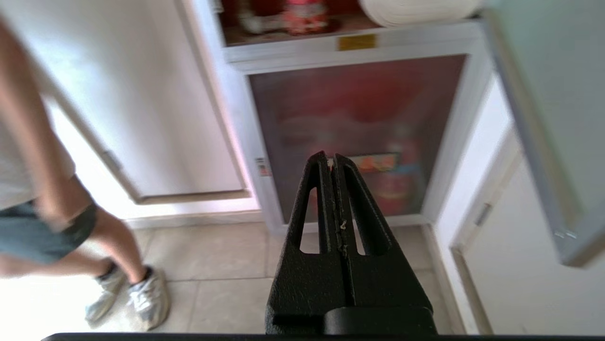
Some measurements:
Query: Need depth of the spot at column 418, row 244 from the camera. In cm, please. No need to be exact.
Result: about 137cm
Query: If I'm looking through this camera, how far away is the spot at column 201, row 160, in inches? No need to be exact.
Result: about 51in
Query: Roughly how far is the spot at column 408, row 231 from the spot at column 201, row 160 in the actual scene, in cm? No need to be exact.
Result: about 97cm
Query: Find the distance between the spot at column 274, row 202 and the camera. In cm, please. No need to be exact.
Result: about 116cm
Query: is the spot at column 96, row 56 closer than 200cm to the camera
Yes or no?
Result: yes
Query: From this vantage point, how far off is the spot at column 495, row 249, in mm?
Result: about 885mm
